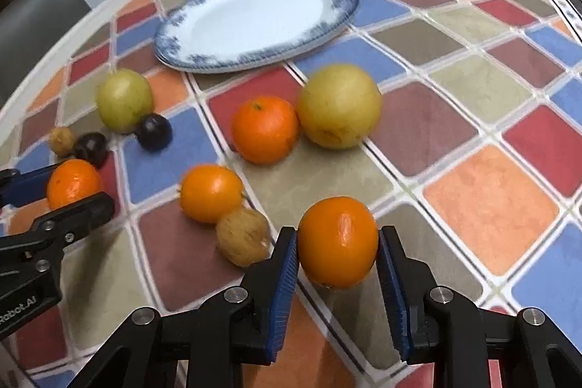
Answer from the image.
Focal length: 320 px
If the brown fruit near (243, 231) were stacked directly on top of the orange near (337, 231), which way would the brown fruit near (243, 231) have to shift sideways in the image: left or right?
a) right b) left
a)
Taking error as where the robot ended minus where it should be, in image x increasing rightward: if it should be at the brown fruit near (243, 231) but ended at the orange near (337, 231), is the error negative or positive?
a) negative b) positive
b)
